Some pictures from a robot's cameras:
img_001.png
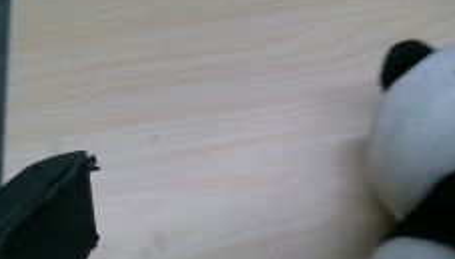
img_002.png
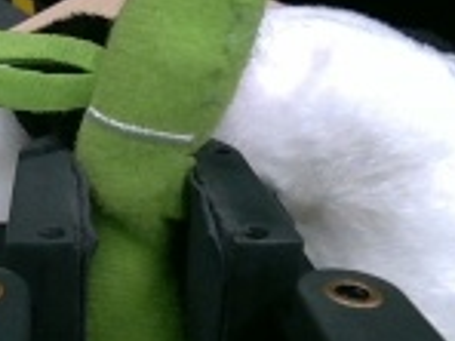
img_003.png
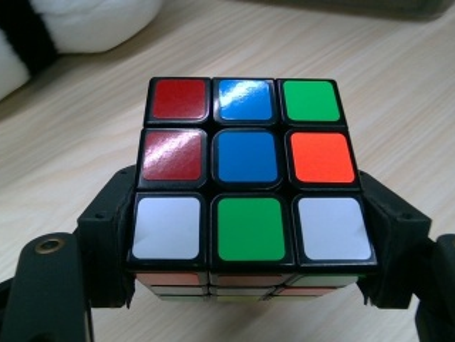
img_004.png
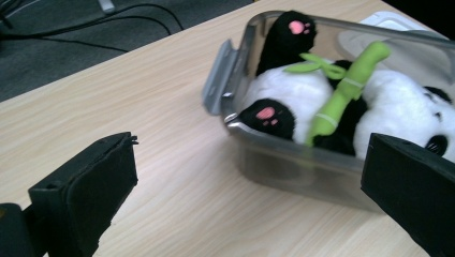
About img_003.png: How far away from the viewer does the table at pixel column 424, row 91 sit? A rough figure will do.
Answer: 21 cm.
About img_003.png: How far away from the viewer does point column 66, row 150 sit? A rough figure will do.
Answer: 19 cm.
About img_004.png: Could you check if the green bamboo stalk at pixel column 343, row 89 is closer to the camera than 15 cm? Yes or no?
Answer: No.
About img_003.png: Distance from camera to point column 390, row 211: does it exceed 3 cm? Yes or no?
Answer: Yes.
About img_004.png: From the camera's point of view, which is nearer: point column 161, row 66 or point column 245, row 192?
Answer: Point column 245, row 192.
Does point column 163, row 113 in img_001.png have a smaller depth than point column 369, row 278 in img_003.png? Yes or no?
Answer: No.
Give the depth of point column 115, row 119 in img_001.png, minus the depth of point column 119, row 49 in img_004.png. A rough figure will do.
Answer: -102 cm.
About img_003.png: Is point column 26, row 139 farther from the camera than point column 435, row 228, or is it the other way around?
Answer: Point column 26, row 139.
